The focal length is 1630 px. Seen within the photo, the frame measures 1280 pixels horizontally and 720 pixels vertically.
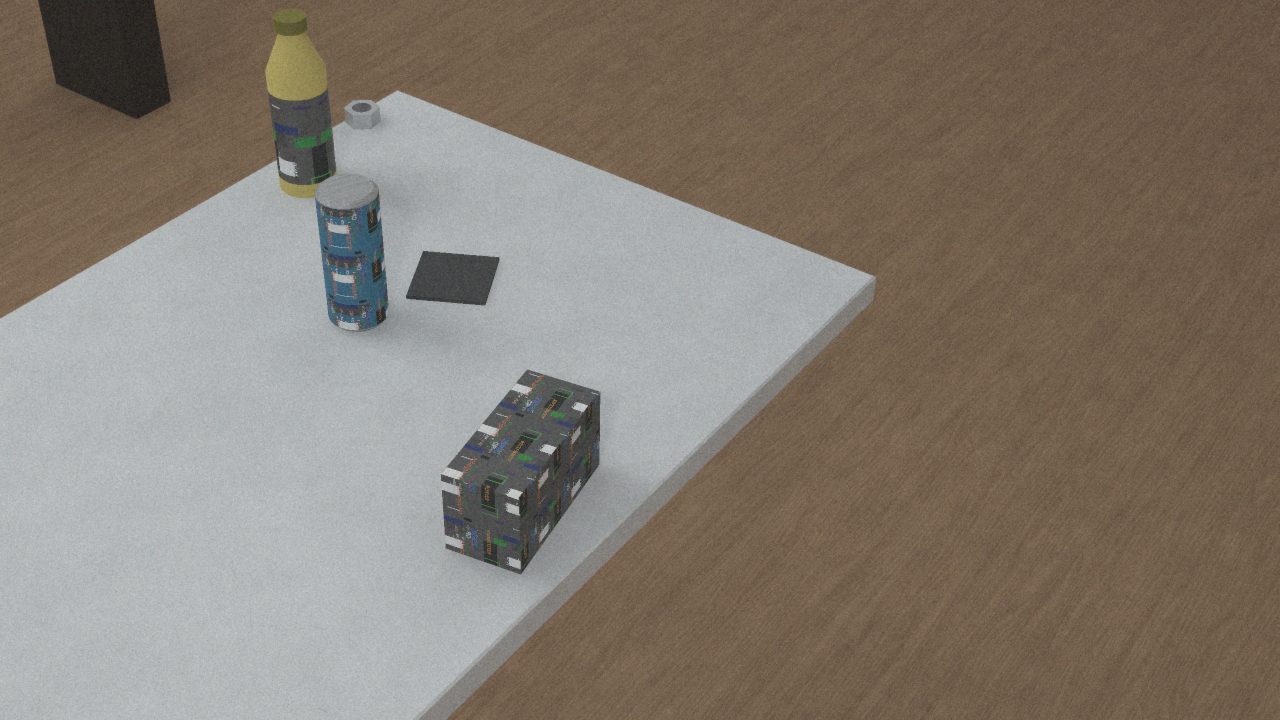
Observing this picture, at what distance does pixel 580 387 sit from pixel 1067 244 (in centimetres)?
192.7

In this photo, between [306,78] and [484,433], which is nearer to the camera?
[484,433]

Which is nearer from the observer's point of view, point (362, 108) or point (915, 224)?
point (362, 108)

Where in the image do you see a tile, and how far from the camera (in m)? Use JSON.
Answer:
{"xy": [453, 278], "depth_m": 1.490}

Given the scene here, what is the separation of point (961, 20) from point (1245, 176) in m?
0.80

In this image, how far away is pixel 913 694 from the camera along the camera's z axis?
2.13m

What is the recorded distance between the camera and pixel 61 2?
3.19m

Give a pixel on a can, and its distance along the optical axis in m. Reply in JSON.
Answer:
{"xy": [352, 251], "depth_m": 1.373}

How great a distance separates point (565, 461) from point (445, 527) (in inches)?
3.99

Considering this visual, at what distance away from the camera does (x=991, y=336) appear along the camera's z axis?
2.75 m

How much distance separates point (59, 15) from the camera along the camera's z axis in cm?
321.8

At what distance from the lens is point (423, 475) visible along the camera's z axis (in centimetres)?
128.3

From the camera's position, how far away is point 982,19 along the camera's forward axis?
370.2cm

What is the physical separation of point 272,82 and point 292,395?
340 millimetres

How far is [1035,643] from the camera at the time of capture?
2204 mm

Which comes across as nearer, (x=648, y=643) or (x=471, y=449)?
(x=471, y=449)

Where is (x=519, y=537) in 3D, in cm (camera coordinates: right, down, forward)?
(-8.7, 12.8, 117.6)

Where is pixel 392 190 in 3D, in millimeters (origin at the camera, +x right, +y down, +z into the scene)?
(-245, -168, 1613)

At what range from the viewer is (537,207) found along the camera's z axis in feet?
5.23
